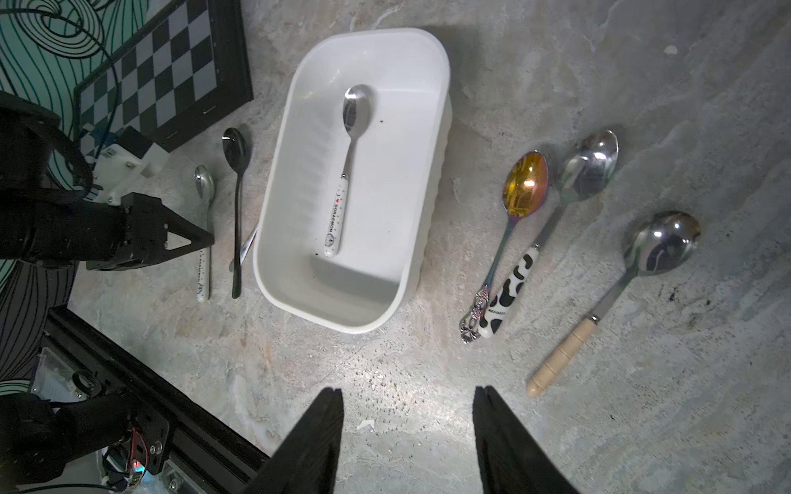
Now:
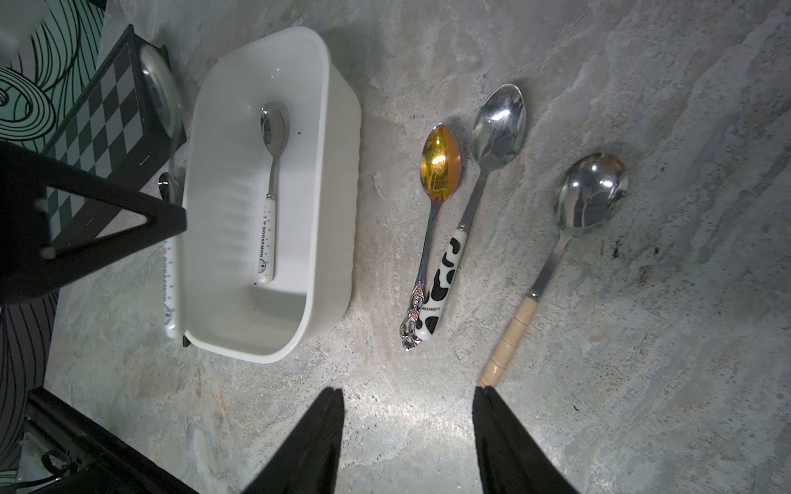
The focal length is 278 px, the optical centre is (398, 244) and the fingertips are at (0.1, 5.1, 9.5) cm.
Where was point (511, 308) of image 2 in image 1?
[569, 325]
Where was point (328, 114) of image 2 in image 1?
[440, 121]
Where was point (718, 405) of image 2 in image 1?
[733, 435]
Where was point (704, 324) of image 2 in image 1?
[736, 370]
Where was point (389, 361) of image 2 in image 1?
[445, 349]
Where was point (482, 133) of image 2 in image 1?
[574, 168]
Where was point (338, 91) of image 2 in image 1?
[447, 99]
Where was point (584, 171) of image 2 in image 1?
[666, 225]
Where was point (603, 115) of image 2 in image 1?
[684, 176]
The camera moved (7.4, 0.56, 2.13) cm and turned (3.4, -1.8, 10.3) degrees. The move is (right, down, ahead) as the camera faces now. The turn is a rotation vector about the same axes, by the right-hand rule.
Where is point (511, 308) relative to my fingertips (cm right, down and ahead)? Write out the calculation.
In image 1: (569, 325)
Lens distortion: small
With the camera's turn undone = (569, 325) rotated by (-3.4, 1.8, -10.3) degrees = (598, 311)
Shift in x = 598 - 511 = 87 px
Pixels from centre = 598 - 398 = 200 px
Depth = (focal length * move right - pixels from centre * move ahead) / shift = (278 * 7.4 - 200 * 2.13) / 87 = (2057.2 - 426) / 87 = 1631.2 / 87 = 18.7 cm
Right of the camera: about 7.6 cm
Down from the camera: about 4.0 cm
Offset = (right, down, depth) - fingertips = (7.6, 4.0, 18.7) - (0.1, 5.1, 9.5) = (7.5, -1.1, 9.2) cm
If I closed now, would that point be between the fingertips? no
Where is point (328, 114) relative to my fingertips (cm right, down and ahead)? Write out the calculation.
In image 1: (440, 121)
Lens distortion: small
With the camera's turn undone = (440, 121) rotated by (-3.4, 1.8, -10.3) degrees = (427, 134)
Shift in x = 427 - 328 = 99 px
Pixels from centre = 427 - 398 = 29 px
Depth = (focal length * move right - pixels from centre * move ahead) / shift = (278 * 7.4 - 29 * 2.13) / 99 = (2057.2 - 61.77) / 99 = 1995.43 / 99 = 20.2 cm
Right of the camera: about -5.1 cm
Down from the camera: about -8.8 cm
Offset = (right, down, depth) - fingertips = (-5.1, -8.8, 20.2) - (0.1, 5.1, 9.5) = (-5.2, -13.9, 10.7) cm
If I closed now, would that point be between the fingertips? no
